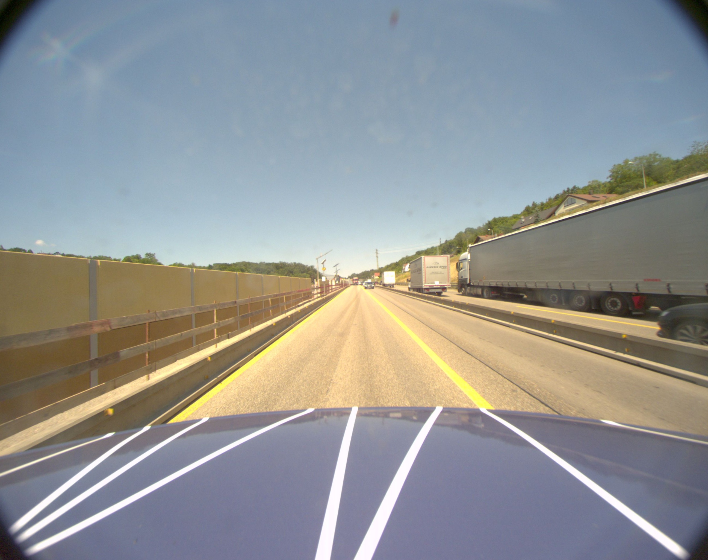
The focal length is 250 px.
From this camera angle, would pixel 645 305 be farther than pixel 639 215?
No

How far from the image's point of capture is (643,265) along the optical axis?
7667 millimetres

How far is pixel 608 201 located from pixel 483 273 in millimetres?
36407

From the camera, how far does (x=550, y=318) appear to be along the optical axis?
9478 mm

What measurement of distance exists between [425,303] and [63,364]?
16.0m

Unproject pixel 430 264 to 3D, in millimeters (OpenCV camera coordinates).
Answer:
(5871, -1446, 19476)

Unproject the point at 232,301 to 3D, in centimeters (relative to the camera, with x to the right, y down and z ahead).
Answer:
(-866, 132, 1748)

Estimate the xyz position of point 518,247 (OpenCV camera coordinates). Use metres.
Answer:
(8.89, -1.91, 13.53)

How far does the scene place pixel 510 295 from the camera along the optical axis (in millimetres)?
15849

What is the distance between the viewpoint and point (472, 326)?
8494mm

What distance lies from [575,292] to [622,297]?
1.47 m

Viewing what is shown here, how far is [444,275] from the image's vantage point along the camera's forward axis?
19477 millimetres

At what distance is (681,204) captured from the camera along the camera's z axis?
22.0 ft

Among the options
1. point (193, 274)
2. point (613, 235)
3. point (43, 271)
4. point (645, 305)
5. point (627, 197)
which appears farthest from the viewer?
point (627, 197)

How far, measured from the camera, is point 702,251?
20.9 feet

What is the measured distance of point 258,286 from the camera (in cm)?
2210

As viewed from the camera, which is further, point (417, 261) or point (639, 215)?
point (417, 261)

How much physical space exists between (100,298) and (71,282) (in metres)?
1.01

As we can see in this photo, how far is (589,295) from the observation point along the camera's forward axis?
9970mm

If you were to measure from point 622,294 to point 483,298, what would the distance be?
10473 millimetres

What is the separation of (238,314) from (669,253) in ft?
69.1

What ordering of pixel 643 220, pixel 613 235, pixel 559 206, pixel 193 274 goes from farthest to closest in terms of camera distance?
1. pixel 559 206
2. pixel 193 274
3. pixel 613 235
4. pixel 643 220
